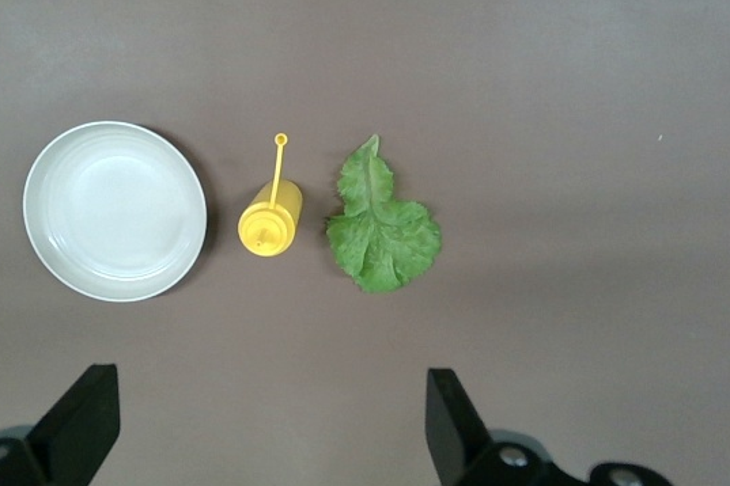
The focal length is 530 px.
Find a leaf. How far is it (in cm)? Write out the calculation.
Location: (385, 240)
Edges: (341, 175), (411, 278)
Size in the image = sqrt((411 - 341)**2 + (278 - 175)**2) = 125 px
True size ~ 14.0 cm
Distance from the camera = focal length * true size / size in the image = 530 * 14.0 / 125 = 59.4 cm
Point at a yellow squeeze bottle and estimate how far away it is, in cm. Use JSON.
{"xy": [268, 221], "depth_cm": 43.0}
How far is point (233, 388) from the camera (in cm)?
62.0
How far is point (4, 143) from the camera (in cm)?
58.0
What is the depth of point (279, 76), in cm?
56.0
